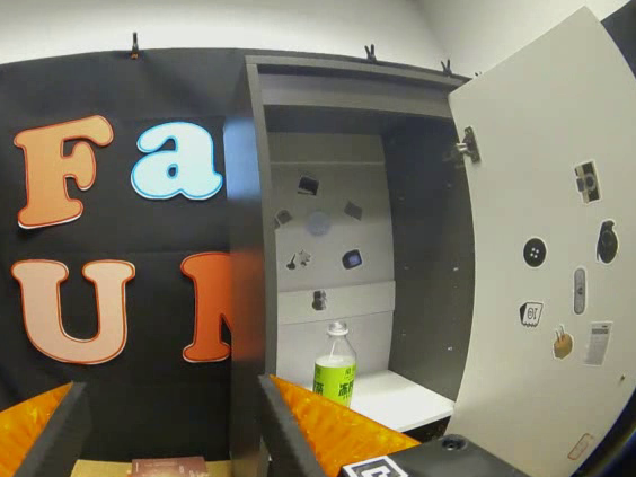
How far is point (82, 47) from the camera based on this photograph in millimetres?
830

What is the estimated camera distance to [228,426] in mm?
879

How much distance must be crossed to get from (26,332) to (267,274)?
0.764m

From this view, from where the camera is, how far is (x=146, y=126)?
2.806 feet

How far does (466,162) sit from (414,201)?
202mm

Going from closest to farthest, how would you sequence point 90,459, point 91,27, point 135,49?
point 90,459 → point 135,49 → point 91,27

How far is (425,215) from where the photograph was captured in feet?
2.444

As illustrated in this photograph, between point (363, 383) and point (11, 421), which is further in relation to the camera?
point (363, 383)

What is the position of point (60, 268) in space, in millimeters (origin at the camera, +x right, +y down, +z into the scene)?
(-633, 98, 730)

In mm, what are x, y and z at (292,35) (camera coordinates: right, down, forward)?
(-30, -1203, 1658)

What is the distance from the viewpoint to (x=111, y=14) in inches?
51.78

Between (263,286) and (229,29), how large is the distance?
67.09 inches

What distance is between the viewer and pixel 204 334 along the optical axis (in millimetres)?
855

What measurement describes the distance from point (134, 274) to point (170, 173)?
31.8 cm

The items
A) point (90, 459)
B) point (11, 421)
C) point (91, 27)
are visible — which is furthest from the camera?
point (91, 27)

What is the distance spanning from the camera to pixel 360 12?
1.843 m

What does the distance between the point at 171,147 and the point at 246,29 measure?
117.7 centimetres

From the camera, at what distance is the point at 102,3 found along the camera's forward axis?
4.264 feet

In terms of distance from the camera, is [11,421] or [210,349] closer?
[11,421]

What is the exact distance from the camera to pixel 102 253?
0.778 m

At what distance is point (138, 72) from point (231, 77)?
28.9 cm

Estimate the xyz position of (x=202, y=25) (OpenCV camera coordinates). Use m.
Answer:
(-0.479, -1.245, 1.490)

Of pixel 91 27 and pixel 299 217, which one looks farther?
pixel 91 27
